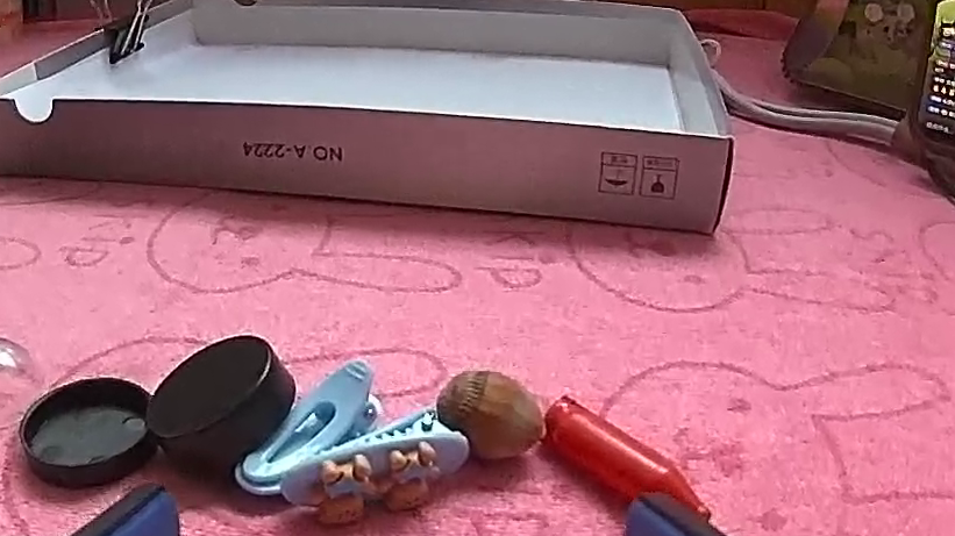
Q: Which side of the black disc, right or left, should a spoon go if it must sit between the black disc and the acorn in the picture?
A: Right.
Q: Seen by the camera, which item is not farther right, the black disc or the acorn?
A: The black disc.
